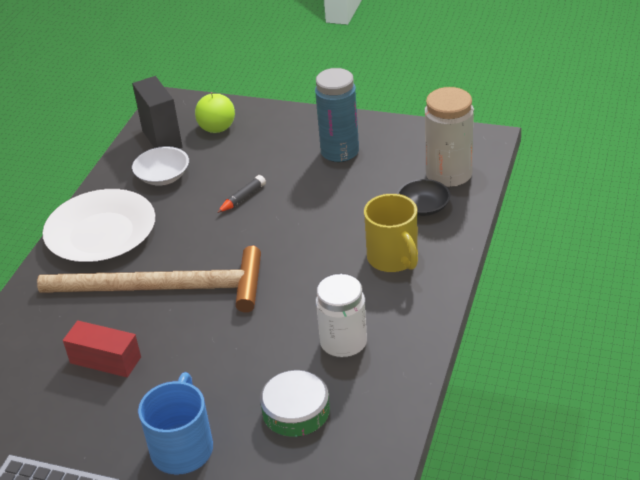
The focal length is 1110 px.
Find the real distance, not the image one, between the mug located at <391, 240> and the spot at <80, 231>. (Unit: cm) Digits only.
49

Between the block located at <102, 348> and the jar located at <341, 315>, what's the distance? (Unit: cm) Digits only.
32

What's the depth of the jar located at <341, 315> in this frame? (Unit: cm) Digits only.
141

Guess how far the spot at <610, 225> is from the lens. (Unit: cm) Digits only.
265

What's the straight distance from the spot at <480, 465> over to the box located at <157, 113>? (Unit: cm) Digits only.
93

Where along the depth axis is the mug located at <391, 240>, counting from the camera? (Unit: cm) Digits only.
155

